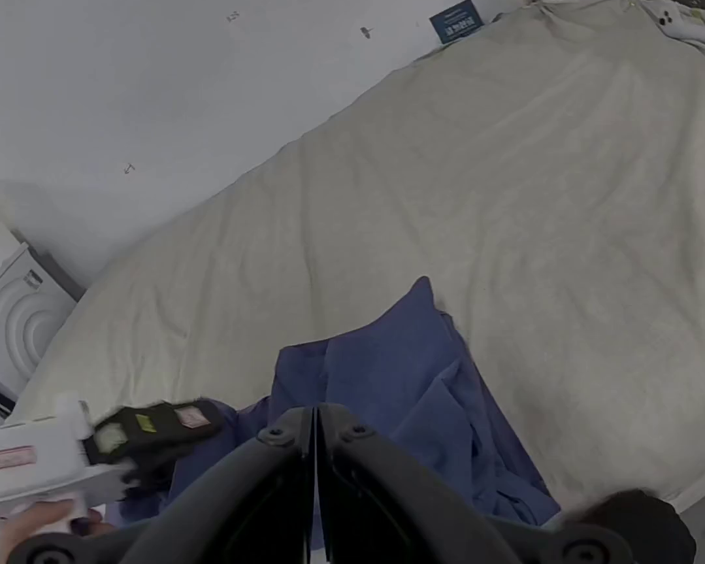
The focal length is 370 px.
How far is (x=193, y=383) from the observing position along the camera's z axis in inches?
17.82

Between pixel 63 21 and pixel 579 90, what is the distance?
1.53 metres

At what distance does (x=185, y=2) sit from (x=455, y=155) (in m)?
1.06

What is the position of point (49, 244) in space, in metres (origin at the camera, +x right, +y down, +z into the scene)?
(-1.356, -0.141, 1.293)

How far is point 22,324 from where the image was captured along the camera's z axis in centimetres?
101.9

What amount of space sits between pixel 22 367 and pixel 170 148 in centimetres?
98.1

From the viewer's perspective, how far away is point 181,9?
900 mm

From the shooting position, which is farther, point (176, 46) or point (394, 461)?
point (176, 46)

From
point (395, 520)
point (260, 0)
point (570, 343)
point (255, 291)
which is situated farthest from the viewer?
point (260, 0)

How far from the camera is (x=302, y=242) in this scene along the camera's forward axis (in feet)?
1.87

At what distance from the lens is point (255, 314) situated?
49.6 cm

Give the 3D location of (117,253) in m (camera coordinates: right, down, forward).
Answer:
(-0.996, -0.103, 1.372)

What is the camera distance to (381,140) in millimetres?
702

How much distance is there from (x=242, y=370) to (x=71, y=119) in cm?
129.4

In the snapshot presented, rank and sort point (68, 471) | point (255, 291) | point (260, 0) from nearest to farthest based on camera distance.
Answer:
point (68, 471) → point (255, 291) → point (260, 0)

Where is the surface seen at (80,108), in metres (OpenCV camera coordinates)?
(-0.991, -0.621, 1.008)

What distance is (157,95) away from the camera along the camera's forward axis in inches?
41.32

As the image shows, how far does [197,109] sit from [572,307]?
1.25 m

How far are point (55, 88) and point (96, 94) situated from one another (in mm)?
192

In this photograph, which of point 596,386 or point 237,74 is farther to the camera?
point 237,74

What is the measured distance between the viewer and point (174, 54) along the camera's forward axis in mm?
983

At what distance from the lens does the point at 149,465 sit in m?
0.23

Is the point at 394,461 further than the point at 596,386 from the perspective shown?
No
